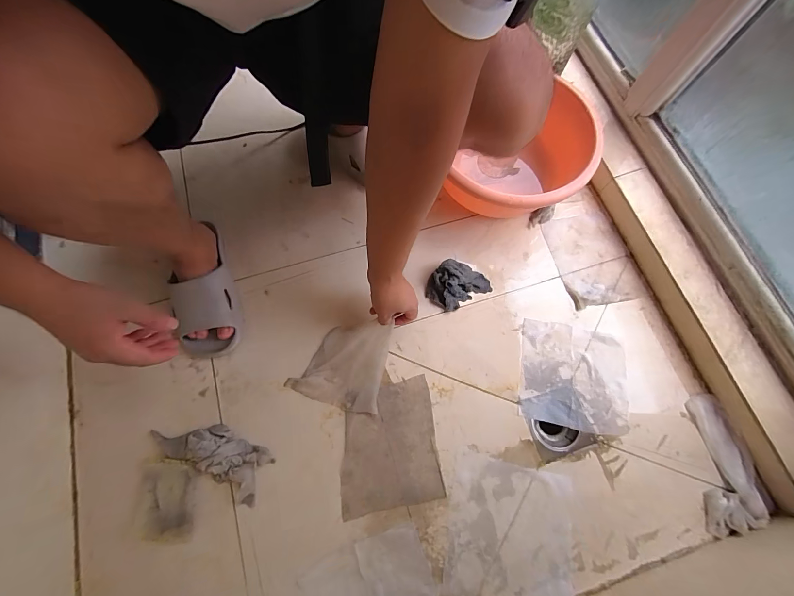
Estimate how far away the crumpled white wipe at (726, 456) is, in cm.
52.4
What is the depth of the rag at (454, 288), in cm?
60.6
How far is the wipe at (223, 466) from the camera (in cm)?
51.4
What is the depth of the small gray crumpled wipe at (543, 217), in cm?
66.0
